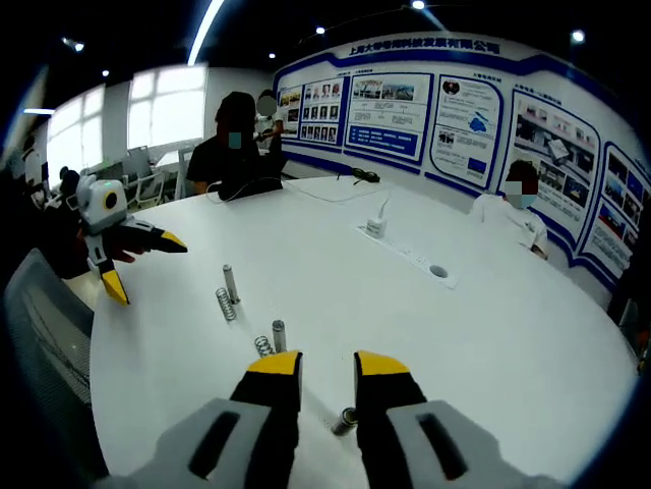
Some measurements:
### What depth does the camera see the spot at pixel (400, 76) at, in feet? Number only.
5.6

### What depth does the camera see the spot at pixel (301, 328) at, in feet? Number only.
0.8

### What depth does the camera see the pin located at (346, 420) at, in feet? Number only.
0.4

